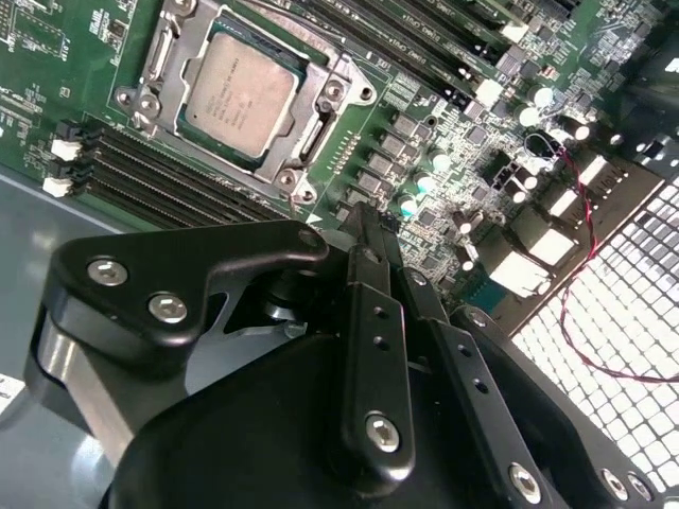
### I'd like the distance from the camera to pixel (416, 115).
about 7.4 in

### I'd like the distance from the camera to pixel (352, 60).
about 7.0 in

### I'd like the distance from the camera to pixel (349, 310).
about 3.6 in

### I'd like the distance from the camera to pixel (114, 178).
about 8.1 in

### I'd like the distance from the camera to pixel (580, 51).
about 6.8 in

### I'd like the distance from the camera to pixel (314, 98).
about 7.1 in

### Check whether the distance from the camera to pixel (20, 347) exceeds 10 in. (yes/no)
no

